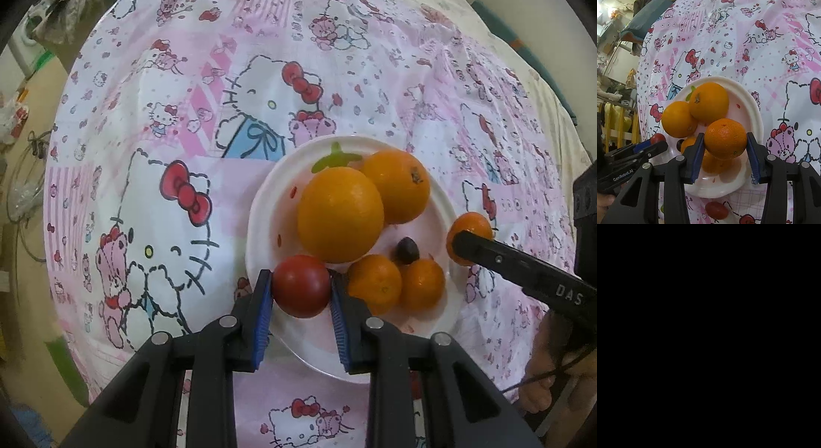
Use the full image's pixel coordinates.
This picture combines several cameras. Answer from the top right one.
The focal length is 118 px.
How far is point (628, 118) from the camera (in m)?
1.334
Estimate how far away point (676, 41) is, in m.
0.302
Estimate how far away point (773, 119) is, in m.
0.137
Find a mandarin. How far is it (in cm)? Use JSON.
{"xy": [725, 139], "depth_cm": 10.0}
